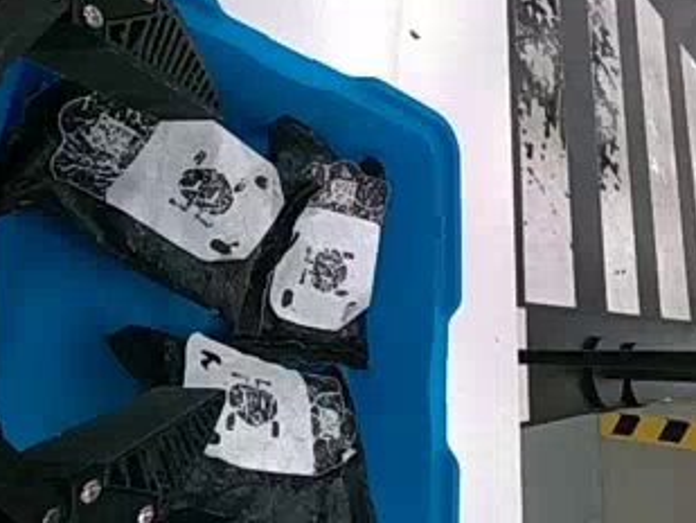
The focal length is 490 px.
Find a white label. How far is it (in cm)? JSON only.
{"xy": [323, 280], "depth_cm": 27.9}
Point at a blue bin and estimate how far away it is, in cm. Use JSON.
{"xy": [70, 294], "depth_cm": 21.6}
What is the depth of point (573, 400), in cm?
200.6
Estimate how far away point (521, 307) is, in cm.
182.1
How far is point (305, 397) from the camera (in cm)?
24.5
